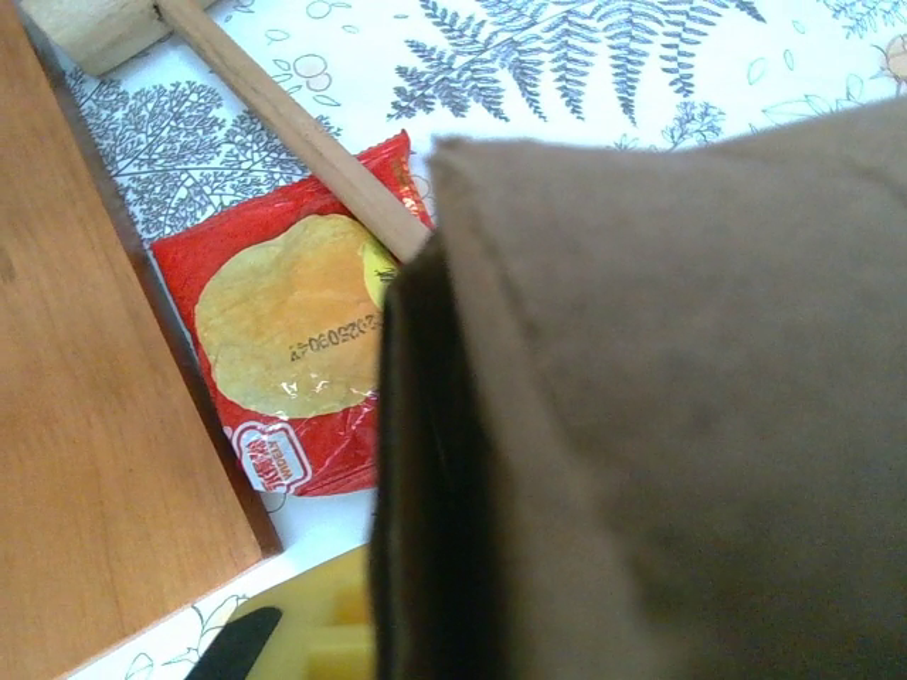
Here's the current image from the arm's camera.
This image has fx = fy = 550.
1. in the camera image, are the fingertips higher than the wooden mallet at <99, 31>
no
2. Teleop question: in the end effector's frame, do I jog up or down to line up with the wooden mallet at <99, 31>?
up
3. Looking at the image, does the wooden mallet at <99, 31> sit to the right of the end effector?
no
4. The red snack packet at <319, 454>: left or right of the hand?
left
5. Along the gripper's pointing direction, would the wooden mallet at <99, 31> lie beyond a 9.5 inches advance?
no
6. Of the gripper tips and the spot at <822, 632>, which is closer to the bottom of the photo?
the spot at <822, 632>
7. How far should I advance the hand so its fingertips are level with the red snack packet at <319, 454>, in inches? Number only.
1.6
